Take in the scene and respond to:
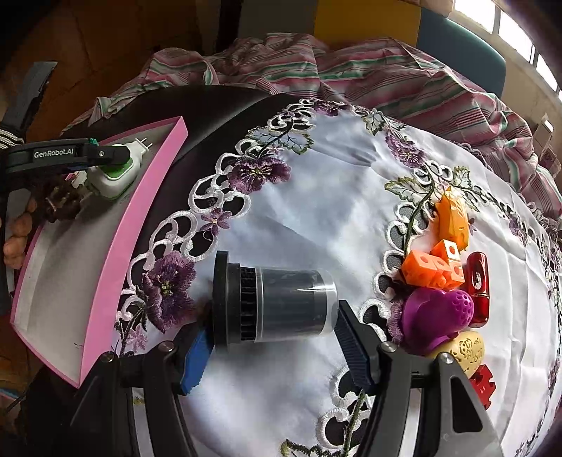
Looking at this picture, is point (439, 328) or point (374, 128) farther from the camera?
point (374, 128)

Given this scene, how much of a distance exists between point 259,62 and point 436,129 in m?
0.477

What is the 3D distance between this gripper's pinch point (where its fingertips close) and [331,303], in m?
0.037

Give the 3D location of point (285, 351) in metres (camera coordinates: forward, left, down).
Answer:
(0.127, -0.006, 0.068)

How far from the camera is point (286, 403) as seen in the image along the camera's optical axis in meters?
0.109

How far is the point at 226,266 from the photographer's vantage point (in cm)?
10.2

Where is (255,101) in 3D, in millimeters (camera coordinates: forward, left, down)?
(306, 35, -244)

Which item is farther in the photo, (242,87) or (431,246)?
(242,87)

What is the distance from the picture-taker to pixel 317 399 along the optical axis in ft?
0.360

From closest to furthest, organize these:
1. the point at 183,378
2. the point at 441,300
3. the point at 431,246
1. the point at 183,378
2. the point at 441,300
3. the point at 431,246

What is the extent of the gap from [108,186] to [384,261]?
0.261 m

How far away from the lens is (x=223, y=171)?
0.667 feet

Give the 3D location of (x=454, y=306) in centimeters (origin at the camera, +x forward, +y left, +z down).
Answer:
(10.0, -11.5, 3.9)

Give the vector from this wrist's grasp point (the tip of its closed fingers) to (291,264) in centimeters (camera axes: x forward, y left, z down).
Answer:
(2.7, -1.0, -2.3)

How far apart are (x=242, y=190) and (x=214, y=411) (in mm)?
177

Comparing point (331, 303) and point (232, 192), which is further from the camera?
point (232, 192)

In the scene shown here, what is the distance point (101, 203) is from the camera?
191 millimetres

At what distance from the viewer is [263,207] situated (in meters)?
0.181

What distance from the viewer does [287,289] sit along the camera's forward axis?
103 mm

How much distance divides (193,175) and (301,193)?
4.42 inches

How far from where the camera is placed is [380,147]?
0.228 m

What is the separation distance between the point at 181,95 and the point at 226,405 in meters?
0.535

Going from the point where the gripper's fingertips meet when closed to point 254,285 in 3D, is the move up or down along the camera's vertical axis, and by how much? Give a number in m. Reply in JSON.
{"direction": "up", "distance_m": 0.018}

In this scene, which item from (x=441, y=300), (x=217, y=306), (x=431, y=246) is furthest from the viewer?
(x=431, y=246)

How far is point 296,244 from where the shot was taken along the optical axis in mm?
164

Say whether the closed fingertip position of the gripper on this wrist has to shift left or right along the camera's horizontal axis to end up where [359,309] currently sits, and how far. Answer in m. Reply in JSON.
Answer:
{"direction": "right", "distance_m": 0.057}

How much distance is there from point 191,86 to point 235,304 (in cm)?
53.7
